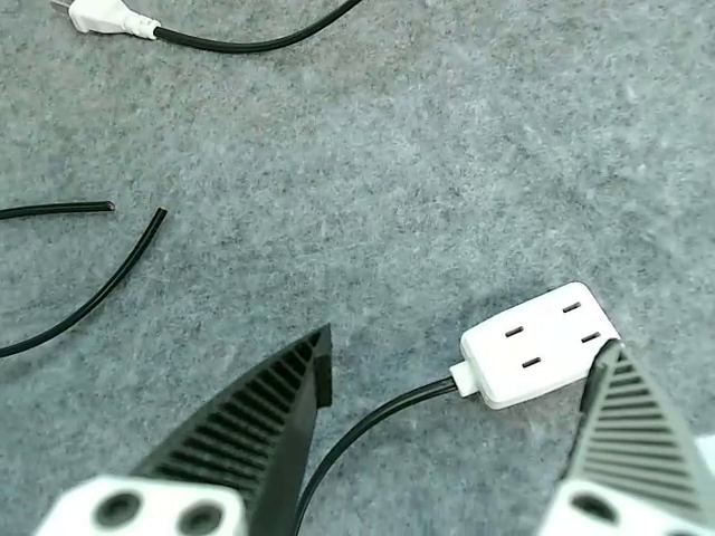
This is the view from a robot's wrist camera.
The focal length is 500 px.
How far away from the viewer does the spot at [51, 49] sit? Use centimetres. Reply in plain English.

Looks like 25.4 cm.

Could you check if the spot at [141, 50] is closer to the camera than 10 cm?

no

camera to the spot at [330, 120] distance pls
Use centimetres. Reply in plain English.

The camera is 22.8 cm from the spot at [330, 120].

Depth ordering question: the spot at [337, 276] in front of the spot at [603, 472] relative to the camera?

no

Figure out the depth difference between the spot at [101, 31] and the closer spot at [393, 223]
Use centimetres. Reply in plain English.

About 3.9 cm.

